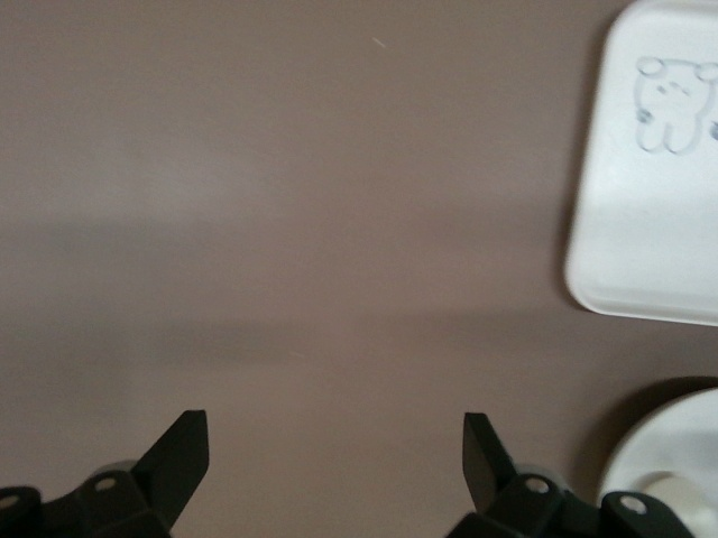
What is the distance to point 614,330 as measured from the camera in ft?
1.107

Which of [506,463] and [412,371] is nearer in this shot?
[506,463]

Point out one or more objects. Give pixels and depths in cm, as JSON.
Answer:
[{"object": "tray", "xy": [661, 203], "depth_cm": 31.6}]

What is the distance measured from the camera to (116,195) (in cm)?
32.8

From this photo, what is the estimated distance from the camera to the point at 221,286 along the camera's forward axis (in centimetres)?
33.8

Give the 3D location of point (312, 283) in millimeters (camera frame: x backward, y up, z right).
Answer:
(-336, -7, -39)

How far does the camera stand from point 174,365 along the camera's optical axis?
34.9 cm

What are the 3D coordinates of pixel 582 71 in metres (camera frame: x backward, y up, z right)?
(-0.308, 0.145, 0.157)

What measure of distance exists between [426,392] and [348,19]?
286 millimetres

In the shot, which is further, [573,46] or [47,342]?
[47,342]

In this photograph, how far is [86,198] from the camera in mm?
329

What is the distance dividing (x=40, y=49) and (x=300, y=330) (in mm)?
277

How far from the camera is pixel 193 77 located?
1.028ft

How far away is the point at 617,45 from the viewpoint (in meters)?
0.300

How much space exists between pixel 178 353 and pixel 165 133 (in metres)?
0.170

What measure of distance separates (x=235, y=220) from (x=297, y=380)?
13.5 cm

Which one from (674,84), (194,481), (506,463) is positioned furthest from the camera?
(674,84)

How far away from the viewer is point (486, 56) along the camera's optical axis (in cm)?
30.7
